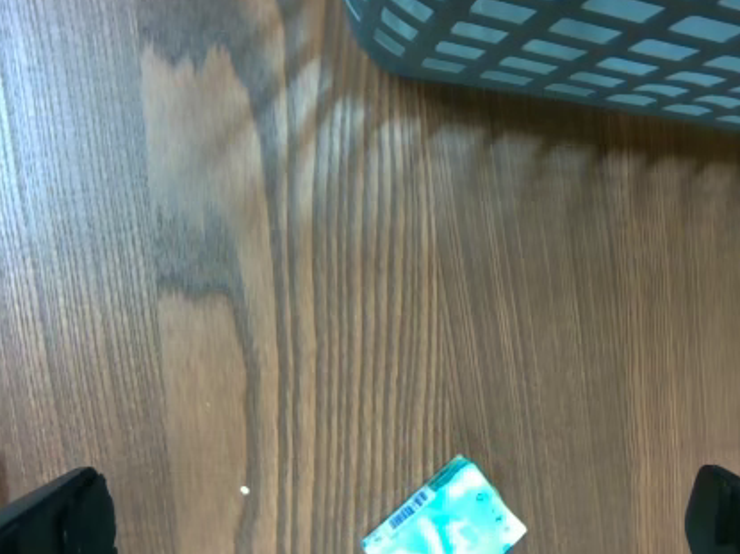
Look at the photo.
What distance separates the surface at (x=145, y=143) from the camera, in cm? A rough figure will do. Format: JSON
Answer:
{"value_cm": 30}
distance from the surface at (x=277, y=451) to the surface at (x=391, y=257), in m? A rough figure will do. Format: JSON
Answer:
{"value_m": 0.12}
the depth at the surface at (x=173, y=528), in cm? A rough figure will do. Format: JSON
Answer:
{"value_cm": 30}
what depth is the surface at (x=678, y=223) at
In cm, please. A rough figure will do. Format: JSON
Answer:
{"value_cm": 37}
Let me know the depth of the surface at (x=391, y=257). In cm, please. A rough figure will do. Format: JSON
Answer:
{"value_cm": 33}
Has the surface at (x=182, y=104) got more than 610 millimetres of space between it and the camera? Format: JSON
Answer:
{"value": false}
